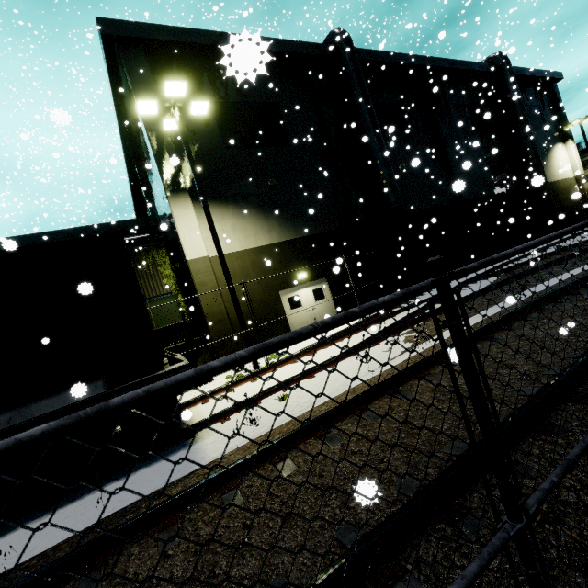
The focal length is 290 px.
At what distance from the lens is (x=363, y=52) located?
735 inches

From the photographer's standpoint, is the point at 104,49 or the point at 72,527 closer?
the point at 72,527

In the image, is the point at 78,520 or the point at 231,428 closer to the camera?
the point at 78,520

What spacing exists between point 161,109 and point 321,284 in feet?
37.3

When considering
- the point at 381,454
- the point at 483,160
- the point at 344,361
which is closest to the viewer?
the point at 381,454

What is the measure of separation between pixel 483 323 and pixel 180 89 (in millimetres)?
11591

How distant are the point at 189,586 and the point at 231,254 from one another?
42.5 feet

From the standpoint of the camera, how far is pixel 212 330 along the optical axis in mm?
13156

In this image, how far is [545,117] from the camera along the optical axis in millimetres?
29828

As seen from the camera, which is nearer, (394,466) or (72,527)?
(394,466)

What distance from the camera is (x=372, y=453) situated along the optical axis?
11.5 feet

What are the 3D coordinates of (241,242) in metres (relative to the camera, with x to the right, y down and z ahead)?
(-2.65, -2.61, 14.76)

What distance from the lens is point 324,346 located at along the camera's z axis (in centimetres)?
981

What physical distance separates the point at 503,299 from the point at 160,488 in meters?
10.3

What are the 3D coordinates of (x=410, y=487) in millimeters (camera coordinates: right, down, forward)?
(1093, 1819, 2766)

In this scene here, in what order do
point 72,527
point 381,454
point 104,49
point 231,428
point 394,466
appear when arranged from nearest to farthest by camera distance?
point 394,466 < point 381,454 < point 72,527 < point 231,428 < point 104,49

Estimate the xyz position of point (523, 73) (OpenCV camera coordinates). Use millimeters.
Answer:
(21052, -20208, 27000)

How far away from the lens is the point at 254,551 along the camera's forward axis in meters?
2.63

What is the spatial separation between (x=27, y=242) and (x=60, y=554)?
70.0 feet

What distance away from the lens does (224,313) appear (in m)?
13.5

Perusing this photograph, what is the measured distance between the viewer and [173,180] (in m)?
13.3

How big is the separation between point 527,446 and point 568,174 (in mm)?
40327

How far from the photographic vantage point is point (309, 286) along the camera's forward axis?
635 inches
